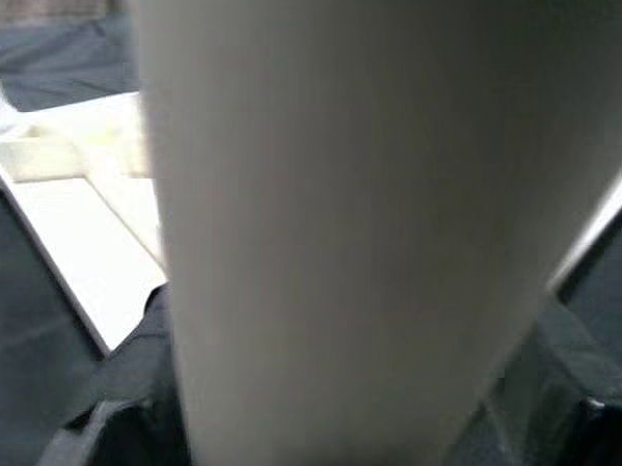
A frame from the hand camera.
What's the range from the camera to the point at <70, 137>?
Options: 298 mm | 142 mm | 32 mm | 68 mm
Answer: 298 mm
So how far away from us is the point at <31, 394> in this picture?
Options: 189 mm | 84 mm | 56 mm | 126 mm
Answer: 189 mm
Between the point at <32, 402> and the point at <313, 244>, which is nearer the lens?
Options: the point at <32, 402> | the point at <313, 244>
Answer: the point at <313, 244>
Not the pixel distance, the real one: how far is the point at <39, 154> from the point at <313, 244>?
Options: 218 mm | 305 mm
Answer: 305 mm
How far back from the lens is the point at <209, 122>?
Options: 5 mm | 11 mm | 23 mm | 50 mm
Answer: 50 mm
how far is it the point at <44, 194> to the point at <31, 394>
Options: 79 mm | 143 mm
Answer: 143 mm
